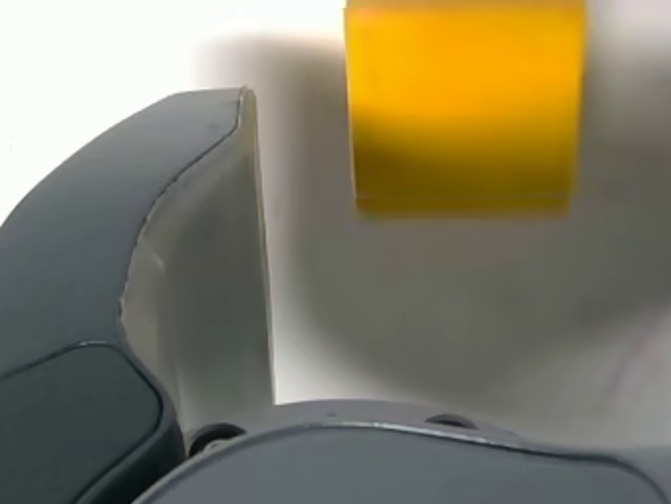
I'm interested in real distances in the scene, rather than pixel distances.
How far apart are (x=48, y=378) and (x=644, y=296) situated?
0.169 metres

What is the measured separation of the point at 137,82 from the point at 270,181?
0.135 ft

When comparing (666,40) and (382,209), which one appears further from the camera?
(666,40)

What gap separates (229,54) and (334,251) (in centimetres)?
5.8

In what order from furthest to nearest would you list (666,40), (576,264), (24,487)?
(576,264) > (666,40) > (24,487)

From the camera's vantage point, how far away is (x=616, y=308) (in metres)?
0.207

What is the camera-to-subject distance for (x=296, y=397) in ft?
0.756

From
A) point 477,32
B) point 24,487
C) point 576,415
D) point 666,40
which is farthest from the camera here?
point 576,415

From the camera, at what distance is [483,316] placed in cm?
21.1

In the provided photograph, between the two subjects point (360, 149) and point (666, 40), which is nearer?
point (360, 149)

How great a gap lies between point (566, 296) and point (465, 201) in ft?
0.231

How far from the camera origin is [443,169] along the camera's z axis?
5.69 inches

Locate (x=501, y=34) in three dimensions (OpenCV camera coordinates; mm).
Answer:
(28, -37, 131)

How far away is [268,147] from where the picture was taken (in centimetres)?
18.9

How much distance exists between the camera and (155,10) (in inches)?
6.74

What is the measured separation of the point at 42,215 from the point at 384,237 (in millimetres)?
120

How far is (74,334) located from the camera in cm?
7.5

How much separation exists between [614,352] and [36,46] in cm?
16.6

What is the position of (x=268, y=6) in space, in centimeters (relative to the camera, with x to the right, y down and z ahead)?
(-1.5, -5.5, 17.0)

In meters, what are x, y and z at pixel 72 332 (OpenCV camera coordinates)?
(-0.026, 0.008, 0.075)

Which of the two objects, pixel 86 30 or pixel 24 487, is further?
pixel 86 30

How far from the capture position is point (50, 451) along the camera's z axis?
2.57 inches

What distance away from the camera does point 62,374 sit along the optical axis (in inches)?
2.80
